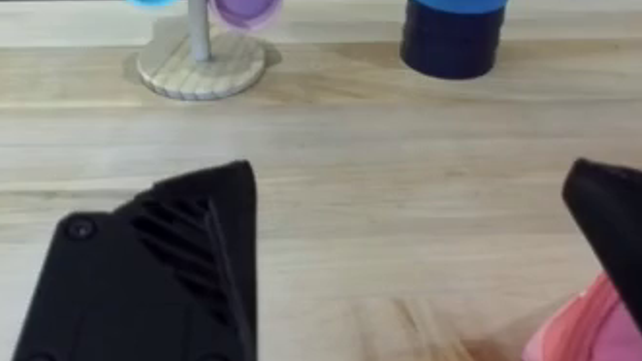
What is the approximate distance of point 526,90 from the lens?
1.789 ft

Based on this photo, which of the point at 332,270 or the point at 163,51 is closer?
the point at 332,270

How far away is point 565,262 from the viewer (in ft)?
1.350

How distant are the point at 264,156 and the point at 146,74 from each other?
12.7 centimetres

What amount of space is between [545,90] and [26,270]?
0.388m

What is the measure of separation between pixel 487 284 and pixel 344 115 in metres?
0.170

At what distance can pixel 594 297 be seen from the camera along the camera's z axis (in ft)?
0.963

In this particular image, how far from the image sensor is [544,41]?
606 millimetres

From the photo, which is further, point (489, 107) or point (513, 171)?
point (489, 107)

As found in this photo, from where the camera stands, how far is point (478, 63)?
1.802 feet

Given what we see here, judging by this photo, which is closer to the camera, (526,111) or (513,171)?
(513,171)

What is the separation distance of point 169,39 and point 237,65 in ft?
0.230

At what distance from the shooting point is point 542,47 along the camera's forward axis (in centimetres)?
59.7

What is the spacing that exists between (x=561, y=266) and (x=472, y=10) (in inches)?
8.00

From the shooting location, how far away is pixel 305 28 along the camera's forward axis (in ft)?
1.993

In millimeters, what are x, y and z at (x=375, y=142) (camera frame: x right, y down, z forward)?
(36, -26, 487)

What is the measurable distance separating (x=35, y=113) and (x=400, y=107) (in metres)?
0.265

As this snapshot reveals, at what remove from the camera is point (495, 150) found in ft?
1.595

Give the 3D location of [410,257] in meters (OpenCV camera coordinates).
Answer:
(0.049, 0.042, 0.407)

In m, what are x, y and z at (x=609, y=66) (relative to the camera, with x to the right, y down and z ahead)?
(0.226, -0.090, 0.576)

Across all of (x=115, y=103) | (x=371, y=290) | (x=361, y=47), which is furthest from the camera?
(x=361, y=47)

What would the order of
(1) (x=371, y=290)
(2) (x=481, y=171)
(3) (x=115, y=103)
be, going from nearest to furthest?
(1) (x=371, y=290) < (2) (x=481, y=171) < (3) (x=115, y=103)

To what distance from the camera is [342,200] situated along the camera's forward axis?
0.441m
